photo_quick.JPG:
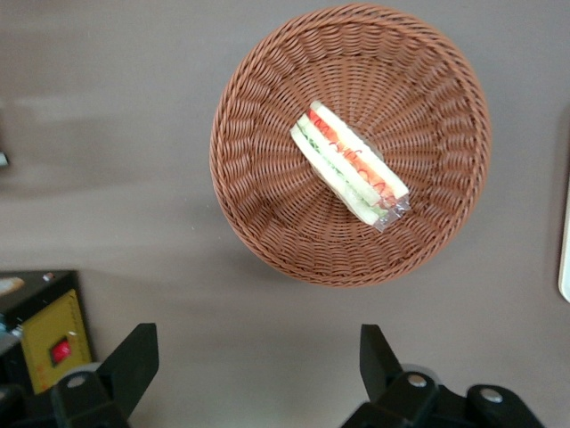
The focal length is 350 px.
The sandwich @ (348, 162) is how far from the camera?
The distance between the lens and the sandwich @ (348, 162) is 32.5 cm.
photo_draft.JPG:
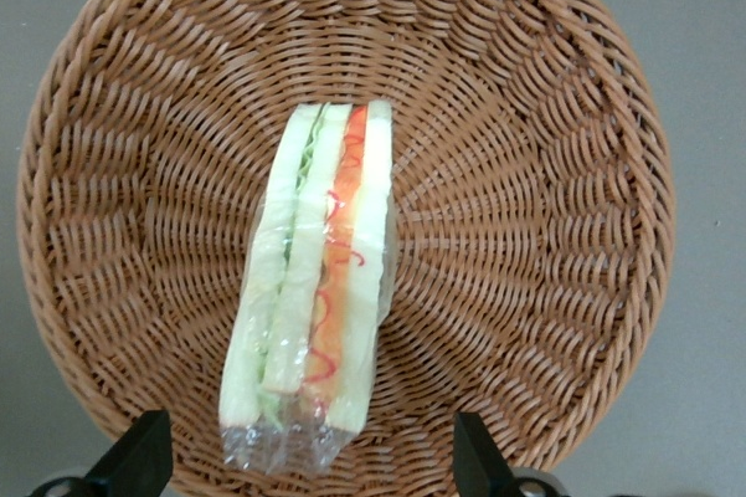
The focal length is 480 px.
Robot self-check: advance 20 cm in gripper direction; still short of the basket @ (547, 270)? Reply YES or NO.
NO
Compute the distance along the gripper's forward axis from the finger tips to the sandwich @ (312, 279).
Ignoring sideways offset, the sandwich @ (312, 279) is ahead of the fingertips along the approach axis by 1.4 cm.
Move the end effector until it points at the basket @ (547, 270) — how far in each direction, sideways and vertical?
For a straight-on approach to the basket @ (547, 270), shift the end effector 11.6 cm right and 3.4 cm up.
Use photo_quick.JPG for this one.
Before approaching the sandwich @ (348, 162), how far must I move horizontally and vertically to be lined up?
Lining the jaws up with the sandwich @ (348, 162) requires a translation of 7.1 cm right and 7.7 cm up.
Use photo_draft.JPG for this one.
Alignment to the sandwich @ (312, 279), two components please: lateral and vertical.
To center the sandwich @ (312, 279) on the tool axis, the gripper moves 0.2 cm left and 4.6 cm up.
